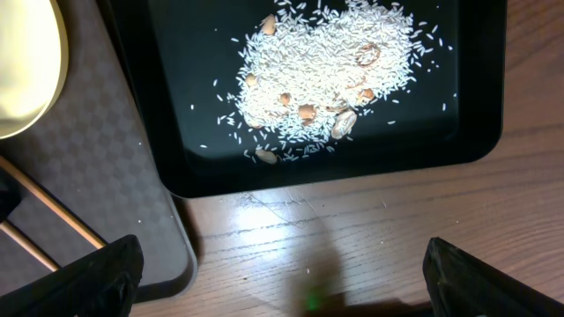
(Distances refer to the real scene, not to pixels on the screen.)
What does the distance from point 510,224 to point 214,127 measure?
0.977 ft

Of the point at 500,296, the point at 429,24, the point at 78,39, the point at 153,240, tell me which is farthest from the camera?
the point at 153,240

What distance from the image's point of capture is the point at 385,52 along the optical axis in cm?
23.5

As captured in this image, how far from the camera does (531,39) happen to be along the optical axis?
0.749ft

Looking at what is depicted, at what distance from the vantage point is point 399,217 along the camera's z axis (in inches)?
10.98

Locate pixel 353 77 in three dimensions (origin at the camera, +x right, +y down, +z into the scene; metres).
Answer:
(0.063, -0.067, 0.241)

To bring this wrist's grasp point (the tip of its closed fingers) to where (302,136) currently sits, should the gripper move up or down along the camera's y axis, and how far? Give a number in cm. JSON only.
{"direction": "up", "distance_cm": 5.4}

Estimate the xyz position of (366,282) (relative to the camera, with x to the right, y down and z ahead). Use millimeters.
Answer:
(92, 133, 302)

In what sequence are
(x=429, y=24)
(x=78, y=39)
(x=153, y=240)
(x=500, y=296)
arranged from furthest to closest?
(x=153, y=240)
(x=78, y=39)
(x=429, y=24)
(x=500, y=296)

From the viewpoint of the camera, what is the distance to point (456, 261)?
7.8cm

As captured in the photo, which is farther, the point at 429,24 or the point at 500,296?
the point at 429,24

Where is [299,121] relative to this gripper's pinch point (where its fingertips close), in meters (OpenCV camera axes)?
(0.018, -0.067, 0.160)

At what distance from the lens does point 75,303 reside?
0.066 metres

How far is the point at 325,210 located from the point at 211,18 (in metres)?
0.202

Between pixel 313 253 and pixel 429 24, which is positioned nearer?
pixel 429 24

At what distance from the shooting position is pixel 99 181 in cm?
28.7

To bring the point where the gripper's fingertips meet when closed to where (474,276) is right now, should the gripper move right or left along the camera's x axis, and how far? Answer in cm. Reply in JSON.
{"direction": "right", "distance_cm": 4.9}

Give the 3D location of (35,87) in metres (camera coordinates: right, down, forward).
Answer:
(-0.227, -0.065, 0.263)

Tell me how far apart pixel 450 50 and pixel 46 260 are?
45.9 centimetres

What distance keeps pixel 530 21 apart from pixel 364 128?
151 mm

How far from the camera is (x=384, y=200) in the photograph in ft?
0.903

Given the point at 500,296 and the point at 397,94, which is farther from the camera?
the point at 397,94

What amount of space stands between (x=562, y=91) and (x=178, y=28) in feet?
1.074

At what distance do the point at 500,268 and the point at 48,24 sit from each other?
0.483 metres

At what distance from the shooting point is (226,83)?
0.824 ft

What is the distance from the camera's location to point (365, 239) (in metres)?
0.288

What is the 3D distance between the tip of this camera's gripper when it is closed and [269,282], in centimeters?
23.8
